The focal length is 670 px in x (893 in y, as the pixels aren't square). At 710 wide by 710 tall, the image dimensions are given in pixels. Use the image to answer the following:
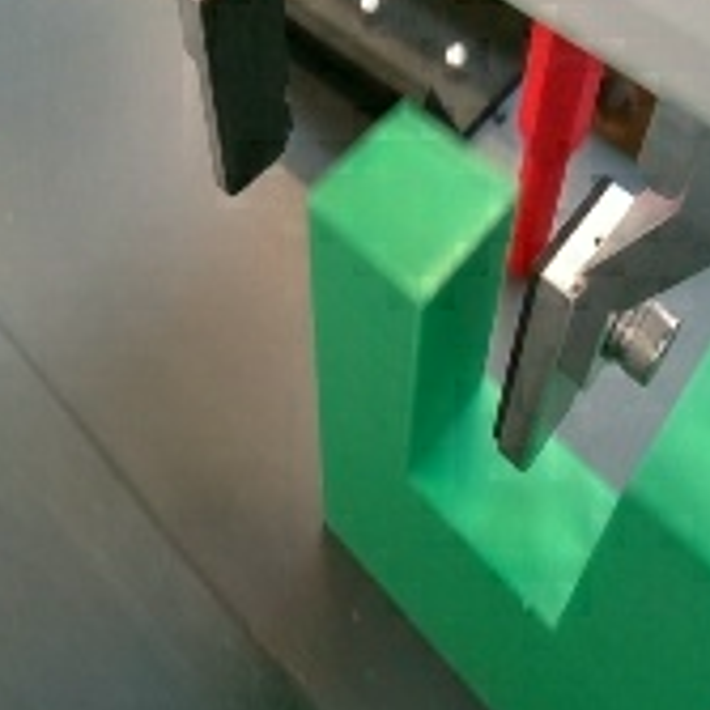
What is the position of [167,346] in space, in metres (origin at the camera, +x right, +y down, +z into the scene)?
(-0.069, -0.002, 0.244)

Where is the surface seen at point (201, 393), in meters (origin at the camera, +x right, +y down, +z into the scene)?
(-0.054, 0.010, 0.234)

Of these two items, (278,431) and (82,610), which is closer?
(82,610)

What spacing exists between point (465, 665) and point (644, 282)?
108mm

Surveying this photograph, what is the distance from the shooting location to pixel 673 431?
105 millimetres

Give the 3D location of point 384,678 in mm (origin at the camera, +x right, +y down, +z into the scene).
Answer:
(8, 70, 186)

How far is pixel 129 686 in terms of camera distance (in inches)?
5.79

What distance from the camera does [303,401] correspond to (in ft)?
0.76

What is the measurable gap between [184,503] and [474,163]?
0.422 feet

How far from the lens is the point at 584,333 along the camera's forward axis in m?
0.11

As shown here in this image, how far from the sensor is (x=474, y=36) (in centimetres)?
31.7

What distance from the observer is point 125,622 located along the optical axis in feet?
0.53

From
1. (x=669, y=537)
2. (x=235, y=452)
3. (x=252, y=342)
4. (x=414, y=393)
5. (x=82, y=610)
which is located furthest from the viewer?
(x=252, y=342)

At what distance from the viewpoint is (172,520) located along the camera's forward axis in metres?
0.21

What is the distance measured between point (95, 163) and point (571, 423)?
8.43 inches

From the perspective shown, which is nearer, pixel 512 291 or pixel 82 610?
pixel 82 610

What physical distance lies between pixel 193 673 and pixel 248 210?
15.7cm

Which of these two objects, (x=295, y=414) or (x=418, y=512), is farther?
(x=295, y=414)

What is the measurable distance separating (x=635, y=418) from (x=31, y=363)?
21.6cm

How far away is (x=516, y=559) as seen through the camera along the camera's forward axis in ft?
0.47

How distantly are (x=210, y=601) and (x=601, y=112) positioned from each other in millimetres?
225

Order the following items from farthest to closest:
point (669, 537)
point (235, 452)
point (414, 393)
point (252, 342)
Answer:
1. point (252, 342)
2. point (235, 452)
3. point (414, 393)
4. point (669, 537)

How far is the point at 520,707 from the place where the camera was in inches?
6.53
